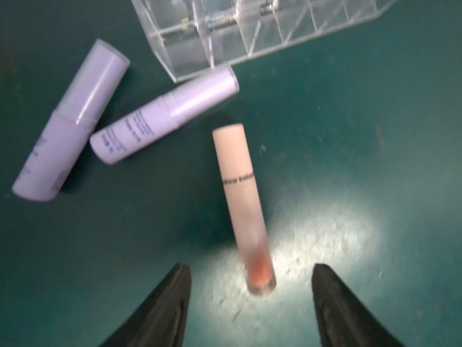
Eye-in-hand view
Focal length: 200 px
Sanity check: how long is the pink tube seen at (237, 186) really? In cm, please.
8.8 cm
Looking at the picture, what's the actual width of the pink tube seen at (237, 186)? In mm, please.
18 mm
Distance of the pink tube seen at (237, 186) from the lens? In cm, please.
10.6 cm
